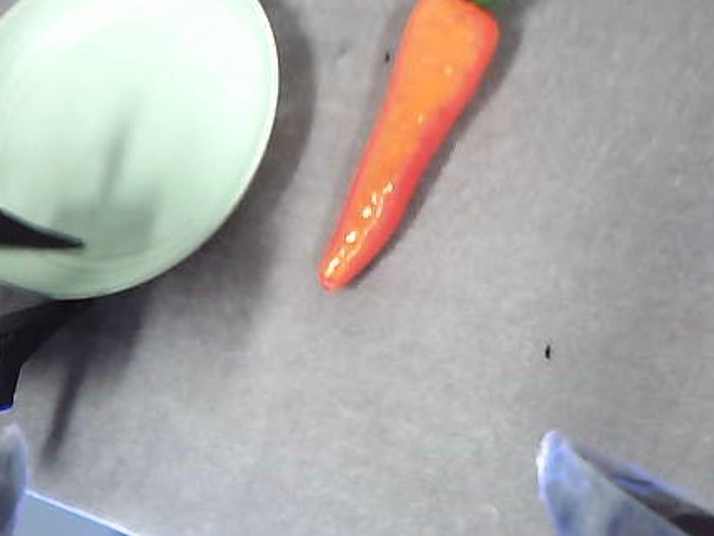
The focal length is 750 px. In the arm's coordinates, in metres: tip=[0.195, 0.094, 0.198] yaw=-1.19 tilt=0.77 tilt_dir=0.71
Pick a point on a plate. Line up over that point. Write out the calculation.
Plate: pixel (112, 110)
Where the gripper would land: (426, 529)
Error right in the image ≈ -0.159 m
Error up in the image ≈ 0.222 m
Image right, in the arm's axes = (cos(yaw), sin(yaw)) = (cos(-1.19), sin(-1.19)) = (0.372, -0.928)
Image up, in the arm's axes = (-sin(yaw), cos(yaw)) = (0.928, 0.372)
Move = error right * image right + error up * image up = -0.159 * (0.372, -0.928) + 0.222 * (0.928, 0.372) = (0.147, 0.230) m
Target = tip + move = (0.195, 0.094) + (0.147, 0.230) = (0.342, 0.324) m
Length of the move = sqrt(0.147^2 + 0.230^2) = 0.273 m
Lined up to begin with (within 0.02 m)? 0.273 >= 0.02, so no
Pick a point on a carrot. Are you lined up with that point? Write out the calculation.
Carrot: pixel (448, 45)
Where the gripper would land: (426, 529)
Error right in the image ≈ 0.025 m
Error up in the image ≈ 0.196 m
Image right, in the arm's axes = (cos(yaw), sin(yaw)) = (cos(-1.19), sin(-1.19)) = (0.372, -0.928)
Image up, in the arm's axes = (-sin(yaw), cos(yaw)) = (0.928, 0.372)
Move = error right * image right + error up * image up = 0.025 * (0.372, -0.928) + 0.196 * (0.928, 0.372) = (0.191, 0.050) m
Target = tip + move = (0.195, 0.094) + (0.191, 0.050) = (0.386, 0.144) m
Length of the move = sqrt(0.191^2 + 0.050^2) = 0.197 m
Lined up (within 0.02 m)? 0.197 >= 0.02, so no
